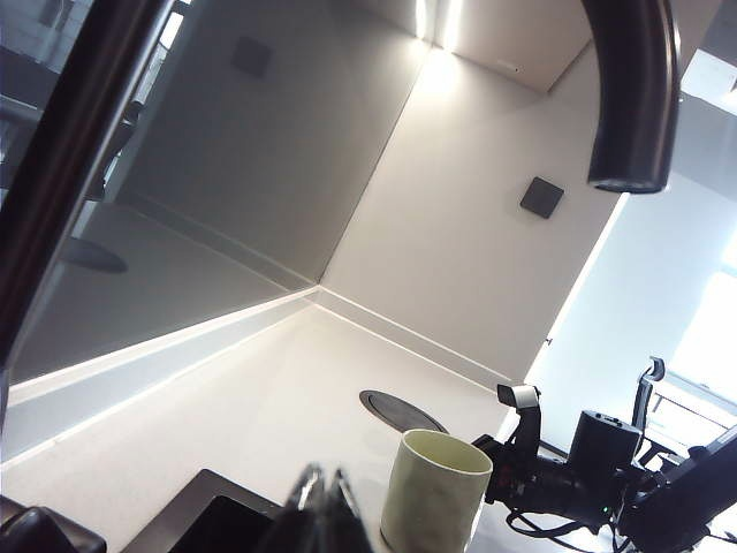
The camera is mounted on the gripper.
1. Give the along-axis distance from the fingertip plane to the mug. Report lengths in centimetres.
25.0
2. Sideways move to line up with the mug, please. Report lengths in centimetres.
6.2 to the right
